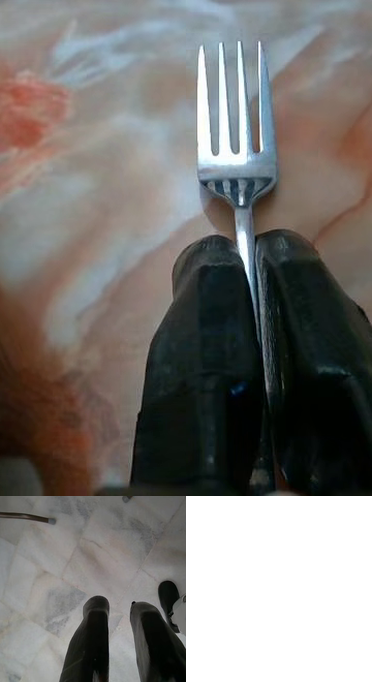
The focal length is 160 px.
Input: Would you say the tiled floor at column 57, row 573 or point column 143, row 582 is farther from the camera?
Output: The tiled floor at column 57, row 573 is further away.
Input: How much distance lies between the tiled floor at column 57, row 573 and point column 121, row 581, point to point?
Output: Looks like 293 mm.
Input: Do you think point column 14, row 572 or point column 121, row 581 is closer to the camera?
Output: That would be point column 121, row 581.
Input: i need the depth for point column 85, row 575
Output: About 687 mm from the camera.
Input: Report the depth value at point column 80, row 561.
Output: 688 mm, roughly.
